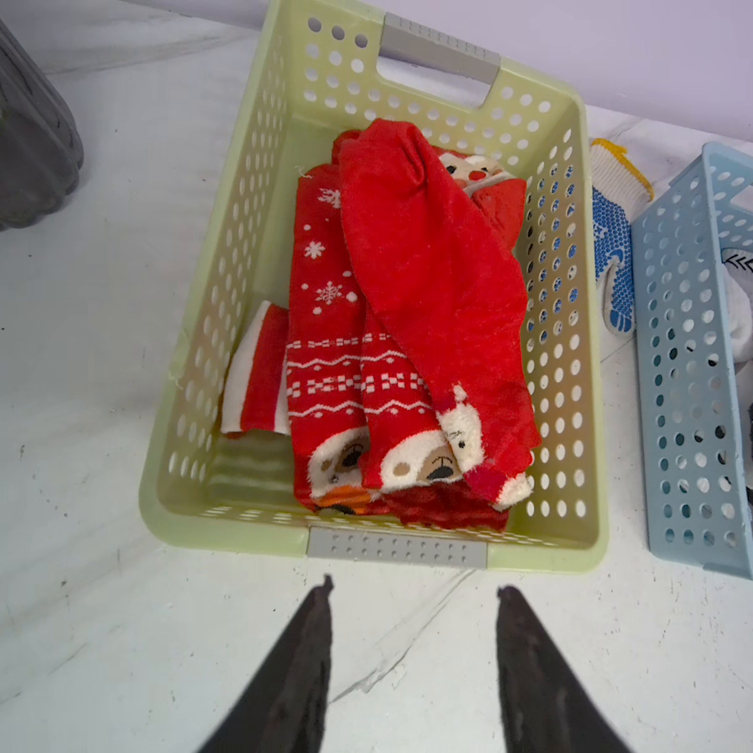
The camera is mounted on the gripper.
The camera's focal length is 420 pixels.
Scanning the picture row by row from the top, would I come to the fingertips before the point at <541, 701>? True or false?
True

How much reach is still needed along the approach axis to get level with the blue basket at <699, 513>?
138 millimetres

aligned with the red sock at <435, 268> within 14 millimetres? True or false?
False

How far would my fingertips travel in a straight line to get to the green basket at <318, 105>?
324 millimetres

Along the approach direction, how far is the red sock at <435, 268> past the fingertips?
175 millimetres

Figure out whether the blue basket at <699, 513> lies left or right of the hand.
Right

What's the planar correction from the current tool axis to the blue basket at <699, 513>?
177 millimetres right, then 108 millimetres down

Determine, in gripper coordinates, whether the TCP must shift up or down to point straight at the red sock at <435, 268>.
Up

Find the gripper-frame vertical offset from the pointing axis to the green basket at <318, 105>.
110 millimetres up

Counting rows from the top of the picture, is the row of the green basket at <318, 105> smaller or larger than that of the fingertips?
Smaller

